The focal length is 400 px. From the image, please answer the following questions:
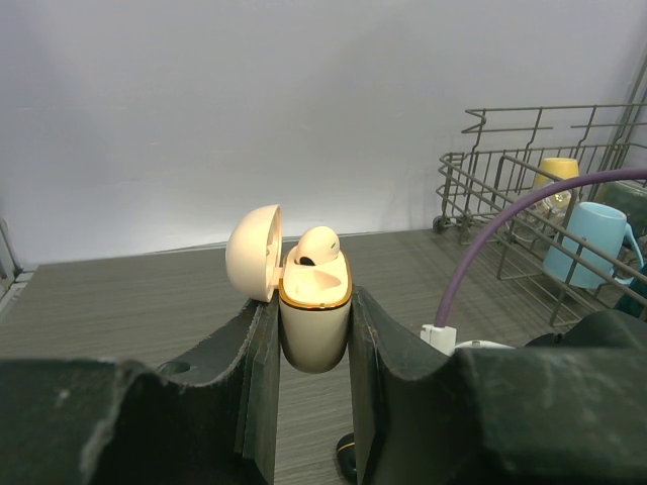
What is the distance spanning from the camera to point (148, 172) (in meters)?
0.649

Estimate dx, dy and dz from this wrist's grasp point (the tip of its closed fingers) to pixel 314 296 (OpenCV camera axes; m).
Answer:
(0.001, -0.003, -0.033)

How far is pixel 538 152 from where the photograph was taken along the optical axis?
807 millimetres

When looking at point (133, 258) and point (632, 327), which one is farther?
point (133, 258)

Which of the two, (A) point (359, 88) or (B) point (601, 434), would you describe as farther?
(A) point (359, 88)

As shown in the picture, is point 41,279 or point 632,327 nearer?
point 632,327

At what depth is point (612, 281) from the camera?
0.469m

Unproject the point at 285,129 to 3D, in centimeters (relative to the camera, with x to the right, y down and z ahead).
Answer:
(-6.6, -19.5, 67.4)

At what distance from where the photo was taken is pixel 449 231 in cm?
78.9

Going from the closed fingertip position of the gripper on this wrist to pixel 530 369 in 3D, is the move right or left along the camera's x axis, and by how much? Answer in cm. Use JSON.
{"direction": "right", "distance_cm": 2.1}

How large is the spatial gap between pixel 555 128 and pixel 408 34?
0.380 metres

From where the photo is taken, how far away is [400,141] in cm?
73.9

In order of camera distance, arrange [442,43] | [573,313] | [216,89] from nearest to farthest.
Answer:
[573,313] → [216,89] → [442,43]

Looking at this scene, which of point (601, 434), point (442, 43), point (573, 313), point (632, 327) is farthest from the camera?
point (442, 43)

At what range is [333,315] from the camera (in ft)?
0.377

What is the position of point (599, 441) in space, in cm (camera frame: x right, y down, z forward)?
(2.1, 1.5, 3.0)

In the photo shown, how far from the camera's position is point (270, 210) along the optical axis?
133 millimetres

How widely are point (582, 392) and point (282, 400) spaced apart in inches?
16.33

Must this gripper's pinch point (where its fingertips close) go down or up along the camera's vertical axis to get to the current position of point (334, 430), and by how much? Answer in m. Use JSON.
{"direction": "down", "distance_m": 0.163}

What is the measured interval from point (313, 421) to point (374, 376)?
0.352m

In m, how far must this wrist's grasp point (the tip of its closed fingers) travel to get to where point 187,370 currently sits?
0.082

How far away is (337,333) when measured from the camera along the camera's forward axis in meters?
0.119

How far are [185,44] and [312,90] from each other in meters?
0.204

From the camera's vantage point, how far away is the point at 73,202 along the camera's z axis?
0.639 meters

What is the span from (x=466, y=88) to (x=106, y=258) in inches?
28.08

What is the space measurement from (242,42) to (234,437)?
2.091ft

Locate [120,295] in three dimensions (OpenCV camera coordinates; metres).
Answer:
(-0.290, 0.072, 0.561)
